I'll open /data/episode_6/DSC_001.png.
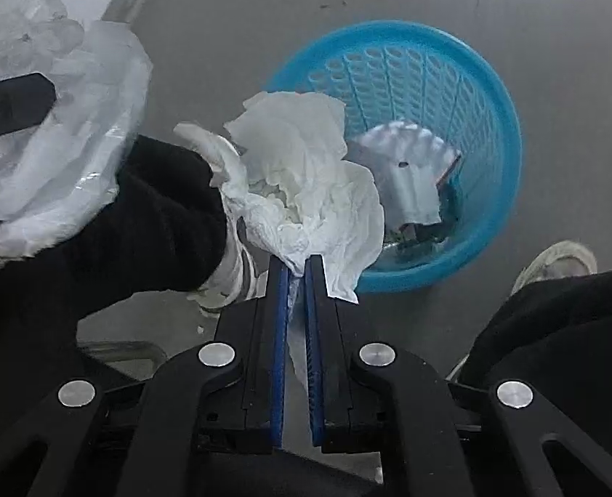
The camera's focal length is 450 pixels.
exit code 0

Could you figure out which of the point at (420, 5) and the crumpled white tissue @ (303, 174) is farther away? the point at (420, 5)
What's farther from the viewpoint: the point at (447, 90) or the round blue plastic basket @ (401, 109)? the round blue plastic basket @ (401, 109)
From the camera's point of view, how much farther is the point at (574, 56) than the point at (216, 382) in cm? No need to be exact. 52 centimeters
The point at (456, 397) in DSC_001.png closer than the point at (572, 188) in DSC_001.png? yes
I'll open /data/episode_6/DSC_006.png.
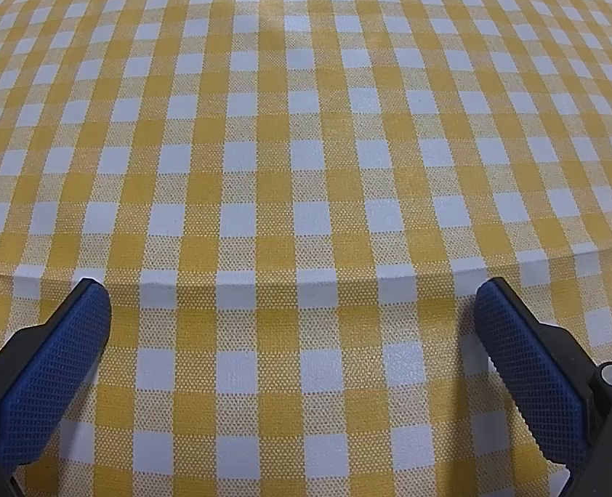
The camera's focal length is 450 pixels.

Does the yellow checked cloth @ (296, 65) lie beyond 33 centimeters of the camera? no
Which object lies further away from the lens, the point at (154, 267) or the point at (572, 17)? the point at (572, 17)
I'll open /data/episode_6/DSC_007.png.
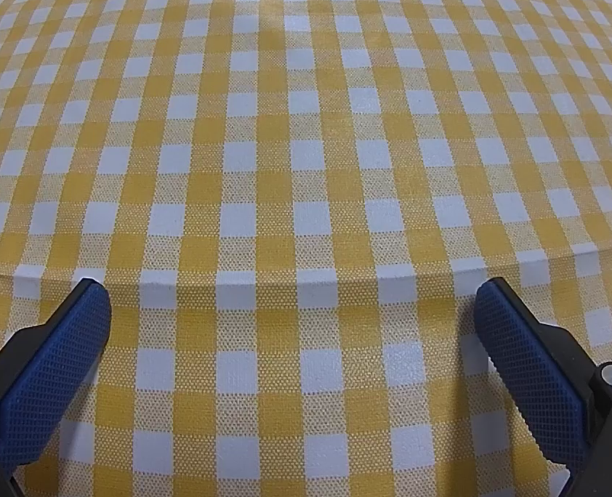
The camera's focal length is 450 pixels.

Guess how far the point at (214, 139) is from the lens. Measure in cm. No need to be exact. 15 centimeters
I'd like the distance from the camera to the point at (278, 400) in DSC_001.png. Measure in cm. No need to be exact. 8 centimeters
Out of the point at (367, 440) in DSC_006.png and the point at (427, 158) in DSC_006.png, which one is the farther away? the point at (427, 158) in DSC_006.png
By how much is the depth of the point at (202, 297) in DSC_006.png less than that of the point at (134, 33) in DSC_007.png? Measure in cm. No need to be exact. 5 centimeters
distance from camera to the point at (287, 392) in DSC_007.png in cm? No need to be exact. 11 centimeters
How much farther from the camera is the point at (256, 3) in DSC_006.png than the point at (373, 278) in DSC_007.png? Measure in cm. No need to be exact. 5 centimeters
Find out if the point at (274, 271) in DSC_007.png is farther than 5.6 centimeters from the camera yes
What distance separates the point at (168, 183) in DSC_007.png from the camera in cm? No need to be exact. 14 centimeters
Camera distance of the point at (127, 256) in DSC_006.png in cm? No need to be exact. 13 centimeters
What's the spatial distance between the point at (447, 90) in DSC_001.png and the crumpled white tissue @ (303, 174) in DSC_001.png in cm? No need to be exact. 40 centimeters
